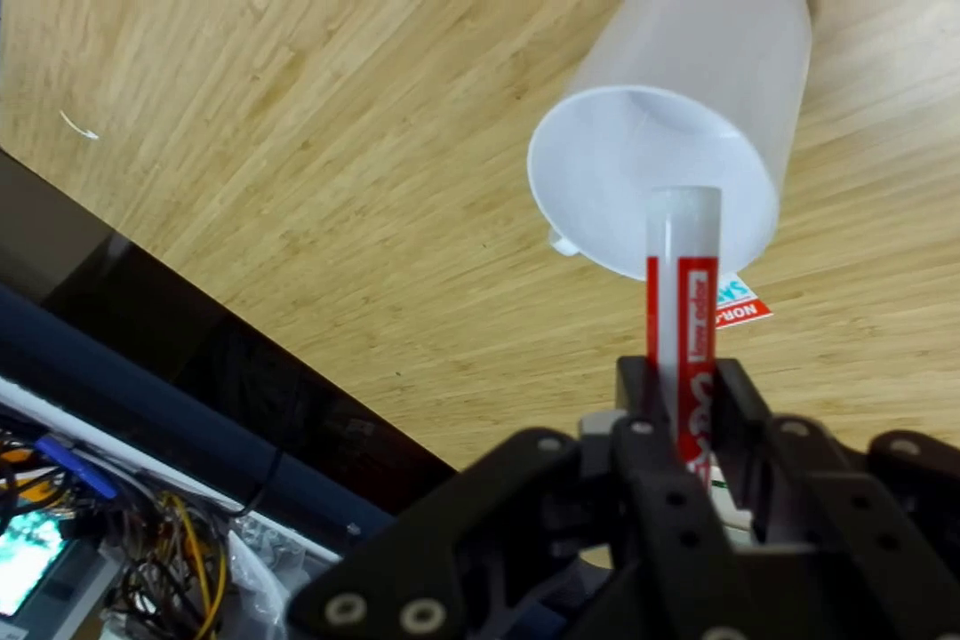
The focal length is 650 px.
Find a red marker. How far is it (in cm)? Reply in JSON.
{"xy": [683, 207], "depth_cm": 15.3}
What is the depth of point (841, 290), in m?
0.307
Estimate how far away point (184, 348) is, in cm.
115.1
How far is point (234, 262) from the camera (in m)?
0.521
